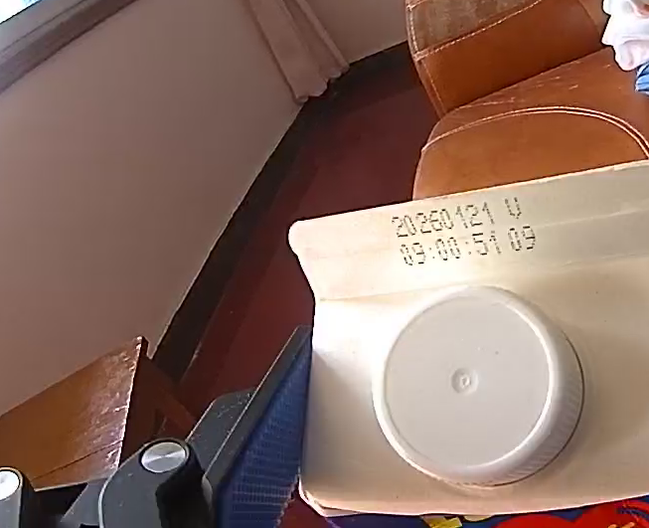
With the spot at pixel (220, 106) as zero, what's the depth of the spot at pixel (312, 97)?
(a) 0.27m
(b) 0.75m
(c) 1.24m
(d) 0.45m
d

What's the depth of the spot at pixel (382, 377) in this frame?
(a) 0.09m
(b) 0.15m
a

I'd like the distance from the camera to the spot at pixel (419, 428).
(a) 0.09m
(b) 0.16m
(c) 0.05m
(d) 0.30m
a

Which one is deeper in the image, the spot at pixel (253, 473) or the spot at pixel (184, 358)?
(a) the spot at pixel (184, 358)
(b) the spot at pixel (253, 473)
a

Give an estimate of the distance between the spot at pixel (312, 97) and the spot at pixel (184, 358).
(a) 0.45m
(b) 0.92m
(c) 1.33m
(d) 0.64m
c

Quick one: depth of the spot at pixel (184, 158)?
(a) 0.98m
(b) 0.51m
(c) 1.86m
c

